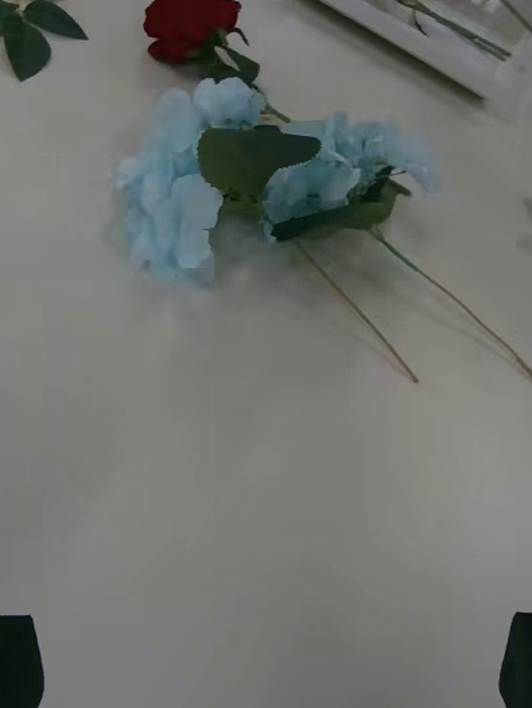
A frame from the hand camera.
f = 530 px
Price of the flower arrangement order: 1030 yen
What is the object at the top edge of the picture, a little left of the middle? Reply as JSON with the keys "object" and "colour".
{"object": "rose", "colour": "red"}
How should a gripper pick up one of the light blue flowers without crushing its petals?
Grip it gently by the stem.
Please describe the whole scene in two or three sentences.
Light blue flowers with green leaves and thin stems lie on a pale, plain surface, with a red rose just behind them. More green leaves are at the top left, and part of a white tray with stems in it shows at the top right. Two dark gripper tips are visible in the bottom corners.
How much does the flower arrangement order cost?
1030 yen
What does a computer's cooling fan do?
It moves air through the computer to carry heat away from its parts.
I'd like the distance from the camera to the blue flowers seen at (178, 193). (in m) Digits only.
0.374
Is the gap between the camera and pixel (334, 139) smaller than 0.7 m?
Yes
